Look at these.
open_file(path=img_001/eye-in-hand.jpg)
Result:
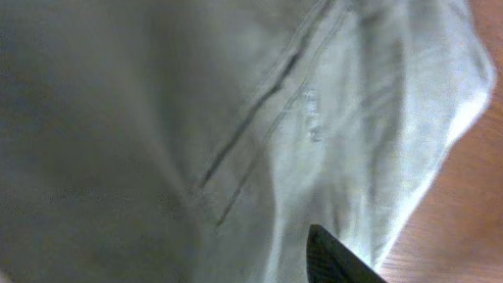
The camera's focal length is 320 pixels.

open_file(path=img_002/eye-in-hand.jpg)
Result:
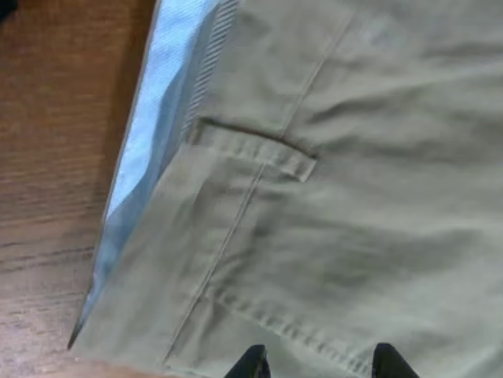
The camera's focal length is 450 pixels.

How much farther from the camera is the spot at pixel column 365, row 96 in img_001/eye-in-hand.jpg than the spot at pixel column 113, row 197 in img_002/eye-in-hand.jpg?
5.0 cm.
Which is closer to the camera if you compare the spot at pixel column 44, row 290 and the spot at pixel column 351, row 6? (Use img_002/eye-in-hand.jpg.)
The spot at pixel column 351, row 6.
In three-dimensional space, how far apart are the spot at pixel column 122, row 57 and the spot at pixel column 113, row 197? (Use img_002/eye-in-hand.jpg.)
5.5 cm.
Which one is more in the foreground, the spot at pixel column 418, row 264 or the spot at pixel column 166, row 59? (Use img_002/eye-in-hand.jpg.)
The spot at pixel column 166, row 59.
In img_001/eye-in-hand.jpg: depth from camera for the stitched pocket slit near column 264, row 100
20.1 cm.
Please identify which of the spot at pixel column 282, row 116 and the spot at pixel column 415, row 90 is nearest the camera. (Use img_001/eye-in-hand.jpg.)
The spot at pixel column 282, row 116.
